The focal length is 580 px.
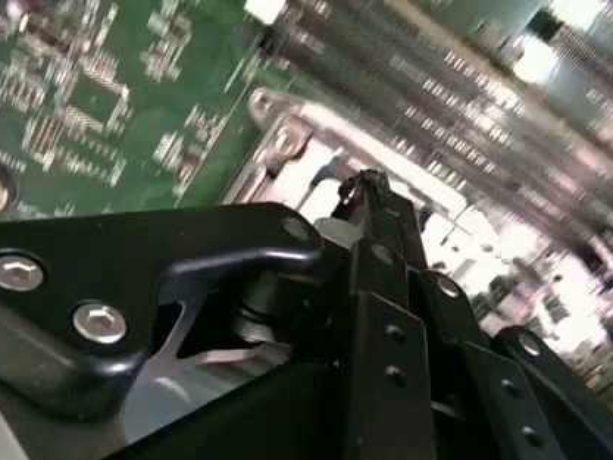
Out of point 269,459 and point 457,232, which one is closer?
point 269,459

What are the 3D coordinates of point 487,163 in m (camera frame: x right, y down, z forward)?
(0.061, -0.022, 0.194)

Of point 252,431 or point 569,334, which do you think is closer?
point 252,431

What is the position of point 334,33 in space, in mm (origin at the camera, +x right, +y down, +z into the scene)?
(8, -58, 175)

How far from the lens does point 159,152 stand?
20.0cm

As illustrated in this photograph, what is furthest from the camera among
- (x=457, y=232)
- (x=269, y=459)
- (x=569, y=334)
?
(x=569, y=334)

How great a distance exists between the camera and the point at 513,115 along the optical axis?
18.5 centimetres

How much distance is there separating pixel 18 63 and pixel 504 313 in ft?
0.622

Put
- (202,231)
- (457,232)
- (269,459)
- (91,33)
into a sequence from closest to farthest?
(269,459)
(202,231)
(91,33)
(457,232)

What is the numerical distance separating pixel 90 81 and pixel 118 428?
142 mm

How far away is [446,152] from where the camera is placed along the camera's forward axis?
19.2cm

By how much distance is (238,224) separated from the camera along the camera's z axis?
0.110m

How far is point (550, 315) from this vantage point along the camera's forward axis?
22.4cm

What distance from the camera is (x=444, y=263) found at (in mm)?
209

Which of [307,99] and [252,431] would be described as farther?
[307,99]

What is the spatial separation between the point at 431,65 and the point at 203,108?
0.241 ft

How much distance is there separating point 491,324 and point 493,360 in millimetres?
134

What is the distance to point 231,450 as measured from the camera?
69 mm

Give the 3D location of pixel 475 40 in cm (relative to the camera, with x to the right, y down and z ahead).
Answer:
(5.1, -5.7, 17.5)

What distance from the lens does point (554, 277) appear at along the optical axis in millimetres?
216

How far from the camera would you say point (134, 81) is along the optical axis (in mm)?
189

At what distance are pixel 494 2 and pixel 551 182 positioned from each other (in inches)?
2.50

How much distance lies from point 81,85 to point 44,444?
14.7cm
